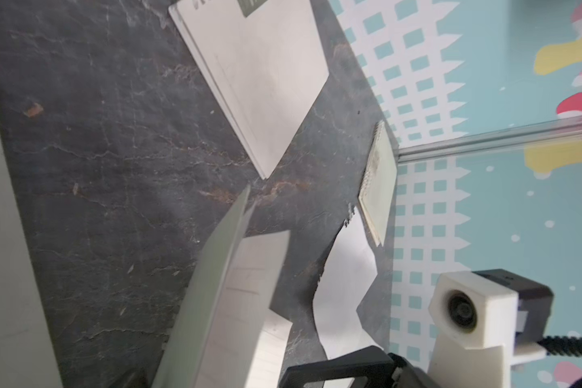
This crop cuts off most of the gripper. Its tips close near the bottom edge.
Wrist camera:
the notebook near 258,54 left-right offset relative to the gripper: Left: 0.010 meters.
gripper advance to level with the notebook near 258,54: 0.251 meters.
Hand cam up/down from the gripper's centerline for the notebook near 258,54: Up.
